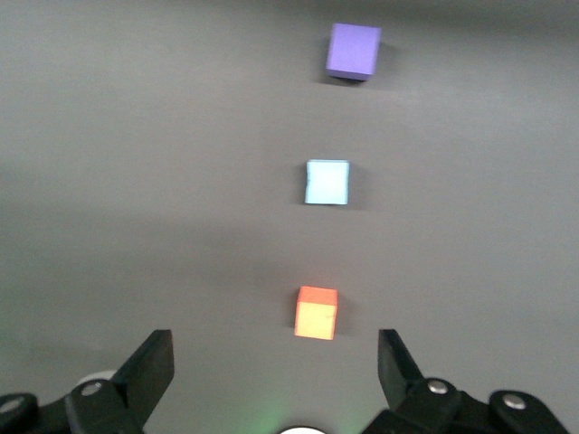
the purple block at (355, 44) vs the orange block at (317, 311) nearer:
the purple block
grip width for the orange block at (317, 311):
6.3 centimetres
